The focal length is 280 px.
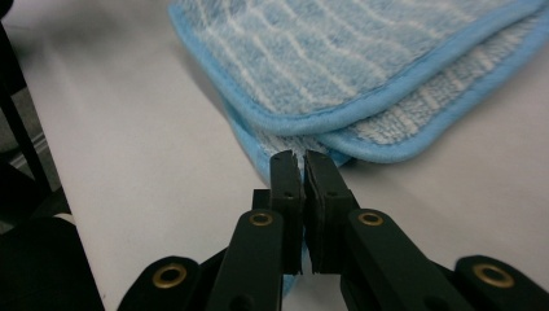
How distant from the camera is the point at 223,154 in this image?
0.456 ft

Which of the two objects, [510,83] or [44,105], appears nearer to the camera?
[510,83]

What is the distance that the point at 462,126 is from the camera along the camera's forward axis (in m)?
0.119

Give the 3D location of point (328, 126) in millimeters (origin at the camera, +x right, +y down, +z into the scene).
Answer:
(24, -13, 123)

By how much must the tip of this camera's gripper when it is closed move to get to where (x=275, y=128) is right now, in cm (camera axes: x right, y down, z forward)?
(-0.8, -1.7, 0.4)

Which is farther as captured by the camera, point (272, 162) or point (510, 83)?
point (510, 83)

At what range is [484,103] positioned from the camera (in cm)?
12.2

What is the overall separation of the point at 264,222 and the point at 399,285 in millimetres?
32

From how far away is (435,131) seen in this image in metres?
0.120

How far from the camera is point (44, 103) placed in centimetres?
19.0

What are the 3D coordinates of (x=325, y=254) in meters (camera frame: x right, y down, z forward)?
(0.014, 0.026, 0.074)

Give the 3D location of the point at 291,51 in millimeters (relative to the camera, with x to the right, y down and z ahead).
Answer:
(10, -59, 161)

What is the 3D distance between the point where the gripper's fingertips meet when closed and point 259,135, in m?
0.036

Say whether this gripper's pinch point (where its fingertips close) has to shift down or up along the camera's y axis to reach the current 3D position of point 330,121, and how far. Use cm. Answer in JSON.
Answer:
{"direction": "up", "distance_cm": 2.1}

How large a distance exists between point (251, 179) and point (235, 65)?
72mm

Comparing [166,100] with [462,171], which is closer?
[462,171]

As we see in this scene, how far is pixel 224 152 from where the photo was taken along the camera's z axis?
139 millimetres

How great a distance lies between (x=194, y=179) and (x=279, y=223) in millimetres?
80

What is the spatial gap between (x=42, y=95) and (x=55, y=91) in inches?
0.41

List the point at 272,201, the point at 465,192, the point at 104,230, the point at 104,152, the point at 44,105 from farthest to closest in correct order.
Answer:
the point at 44,105, the point at 104,152, the point at 104,230, the point at 465,192, the point at 272,201

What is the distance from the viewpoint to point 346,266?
0.073 metres

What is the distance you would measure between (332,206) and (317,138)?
0.163 ft

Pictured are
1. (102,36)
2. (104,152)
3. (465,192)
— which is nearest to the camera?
(465,192)

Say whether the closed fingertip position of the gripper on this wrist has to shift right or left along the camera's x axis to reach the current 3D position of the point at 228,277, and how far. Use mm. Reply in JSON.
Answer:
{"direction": "left", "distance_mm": 17}

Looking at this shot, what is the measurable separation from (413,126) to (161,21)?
0.604 ft

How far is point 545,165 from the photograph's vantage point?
10.6 centimetres

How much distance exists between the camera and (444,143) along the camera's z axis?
11.8cm
